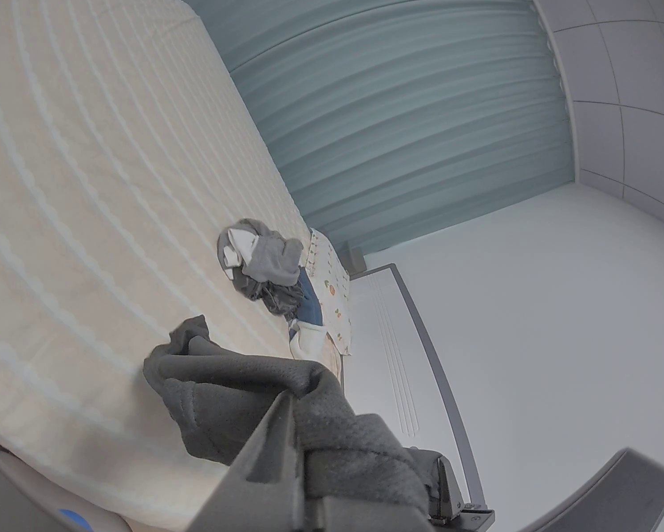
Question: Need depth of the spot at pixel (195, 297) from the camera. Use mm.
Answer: Maybe 378 mm.

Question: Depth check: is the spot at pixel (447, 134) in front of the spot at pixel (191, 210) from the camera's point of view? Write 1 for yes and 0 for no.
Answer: 0

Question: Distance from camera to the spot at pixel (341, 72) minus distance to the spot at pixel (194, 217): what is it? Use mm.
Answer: Around 831 mm deeper.

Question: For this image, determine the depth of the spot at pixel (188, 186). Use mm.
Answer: Approximately 448 mm.

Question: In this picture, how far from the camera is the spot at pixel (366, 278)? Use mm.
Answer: I'd say 1596 mm.

